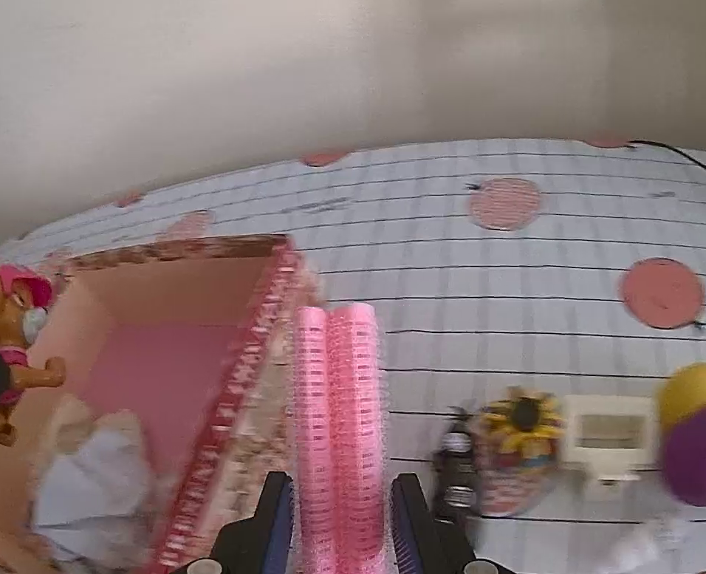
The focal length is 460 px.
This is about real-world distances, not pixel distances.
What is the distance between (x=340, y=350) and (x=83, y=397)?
363 millimetres

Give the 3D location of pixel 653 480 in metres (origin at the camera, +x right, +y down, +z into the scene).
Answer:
(0.174, 0.102, 0.199)

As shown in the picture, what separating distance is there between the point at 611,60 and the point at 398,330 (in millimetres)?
366

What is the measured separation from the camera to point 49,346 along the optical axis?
343 mm

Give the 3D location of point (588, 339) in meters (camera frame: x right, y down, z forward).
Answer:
(0.167, 0.032, 0.288)

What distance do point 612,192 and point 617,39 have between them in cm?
17.2

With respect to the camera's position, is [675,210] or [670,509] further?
[675,210]

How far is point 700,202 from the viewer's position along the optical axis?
31.1 centimetres

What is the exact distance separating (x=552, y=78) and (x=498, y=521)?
1.442 feet

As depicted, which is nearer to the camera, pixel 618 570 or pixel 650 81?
pixel 618 570

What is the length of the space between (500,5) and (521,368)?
370 millimetres

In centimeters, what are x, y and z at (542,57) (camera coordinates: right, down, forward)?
(20.4, -25.4, 41.7)

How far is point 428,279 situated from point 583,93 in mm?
286

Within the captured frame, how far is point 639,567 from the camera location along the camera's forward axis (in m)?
0.169

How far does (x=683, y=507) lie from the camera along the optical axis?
17.8 centimetres

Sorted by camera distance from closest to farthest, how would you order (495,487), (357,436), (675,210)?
(357,436)
(495,487)
(675,210)

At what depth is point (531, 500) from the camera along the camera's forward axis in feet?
0.743

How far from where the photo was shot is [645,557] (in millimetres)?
171

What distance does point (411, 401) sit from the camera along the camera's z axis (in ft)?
1.013

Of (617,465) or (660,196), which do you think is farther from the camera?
(660,196)

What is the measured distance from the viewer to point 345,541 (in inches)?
4.19

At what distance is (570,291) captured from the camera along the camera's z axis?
32.3 centimetres

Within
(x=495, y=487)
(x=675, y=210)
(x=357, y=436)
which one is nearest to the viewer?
(x=357, y=436)
